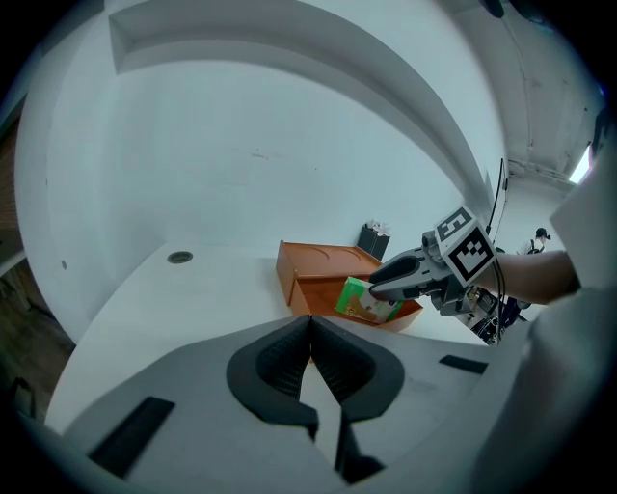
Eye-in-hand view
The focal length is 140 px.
Of the surface at (172, 234) and the surface at (413, 273), which one is farther from the camera? Reply in plain English.
=> Between the surface at (413, 273) and the surface at (172, 234), the object deeper in the scene is the surface at (172, 234).
Of the surface at (273, 258) and the surface at (187, 294), which one is farther from the camera? Reply in plain English.
=> Between the surface at (187, 294) and the surface at (273, 258), the object deeper in the scene is the surface at (273, 258).
Of the surface at (274, 123) and the surface at (201, 240), which one is farther from the camera? Reply in plain English.
=> Between the surface at (201, 240) and the surface at (274, 123), the object deeper in the scene is the surface at (201, 240).
What's the distance to the surface at (419, 169) from the camera position? Reply in plain English.
=> From the lens, the surface at (419, 169) is about 538 mm away.
